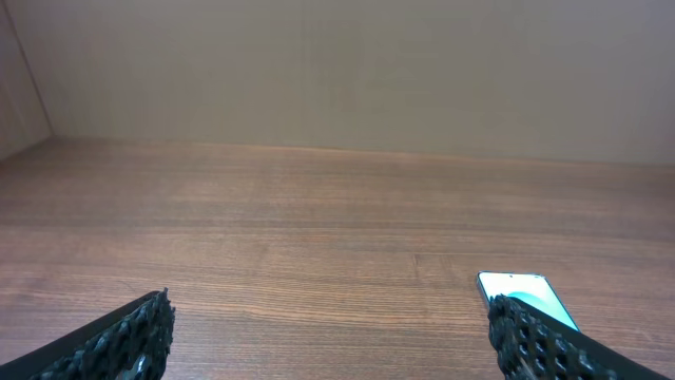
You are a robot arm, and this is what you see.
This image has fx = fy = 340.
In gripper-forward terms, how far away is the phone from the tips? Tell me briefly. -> 191 millimetres or so.
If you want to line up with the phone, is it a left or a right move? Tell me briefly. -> Right for the phone.
